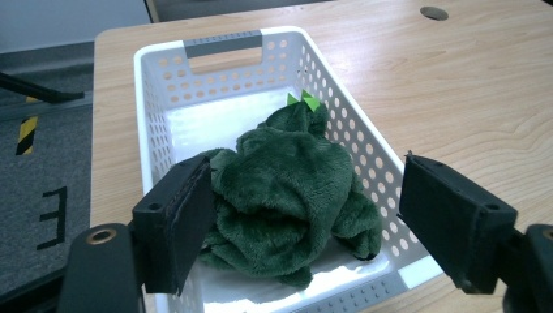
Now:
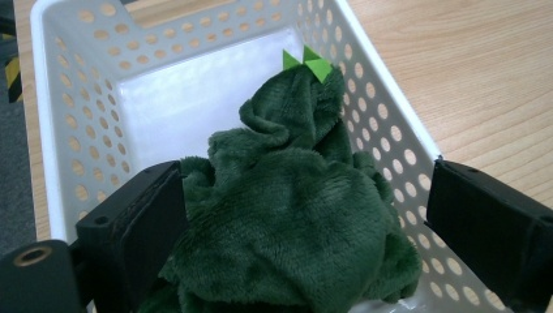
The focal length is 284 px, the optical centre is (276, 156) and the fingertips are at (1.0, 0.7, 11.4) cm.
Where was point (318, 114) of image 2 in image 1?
[311, 131]
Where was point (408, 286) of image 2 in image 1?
[373, 232]
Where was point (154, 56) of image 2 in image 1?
[196, 95]
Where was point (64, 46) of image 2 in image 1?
[146, 78]
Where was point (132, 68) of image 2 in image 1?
[178, 102]
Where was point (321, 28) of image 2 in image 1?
[313, 81]
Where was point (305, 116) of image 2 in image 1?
[303, 128]
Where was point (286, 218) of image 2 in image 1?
[294, 158]
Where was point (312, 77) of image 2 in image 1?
[307, 108]
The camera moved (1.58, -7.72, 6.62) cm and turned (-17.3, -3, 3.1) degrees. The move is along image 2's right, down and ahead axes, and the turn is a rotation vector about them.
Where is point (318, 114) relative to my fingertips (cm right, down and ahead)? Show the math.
Match in image 1: (311, 131)
Lens distortion: small
With the camera's turn undone = (311, 131) rotated by (17.3, 3, -3.1) degrees = (326, 36)
Disparity in y = 36 - 114 = -78 px
Pixels from centre = 36 - 156 = -120 px
Depth = (focal length × move down - pixels from centre × move ahead) / disparity = (284 × (-7.72) - (-120) × 6.62) / (-78) = (-2192.48 - (-794.4)) / (-78) = -1398.08 / (-78) = 17.9 cm
Right of the camera = (x - centre x) × depth / focal length = (318 - 276) × 17.9 / 284 = 2.6 cm
Down from the camera = (y - centre y) × depth / focal length = (114 - 156) × 17.9 / 284 = -2.6 cm
Offset = (right, down, depth) - fingertips = (2.6, -2.6, 17.9) - (1.0, 0.7, 11.4) = (1.6, -3.3, 6.5) cm
If I closed now, would that point be between the fingertips? no
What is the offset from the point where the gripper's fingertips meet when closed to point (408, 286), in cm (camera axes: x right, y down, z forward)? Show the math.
Match in image 1: (373, 232)
Lens distortion: small
With the camera's turn undone = (373, 232) rotated by (17.3, 3, -3.1) degrees = (388, 139)
Disparity in y = 139 - 286 = -147 px
Pixels from centre = 139 - 156 = -17 px
Depth = (focal length × move down - pixels from centre × move ahead) / disparity = (284 × (-7.72) - (-17) × 6.62) / (-147) = (-2192.48 - (-112.54)) / (-147) = -2079.94 / (-147) = 14.1 cm
Right of the camera = (x - centre x) × depth / focal length = (408 - 276) × 14.1 / 284 = 6.6 cm
Down from the camera = (y - centre y) × depth / focal length = (286 - 156) × 14.1 / 284 = 6.5 cm
Offset = (right, down, depth) - fingertips = (6.6, 6.5, 14.1) - (1.0, 0.7, 11.4) = (5.6, 5.8, 2.7) cm
If I closed now, would that point be between the fingertips? no
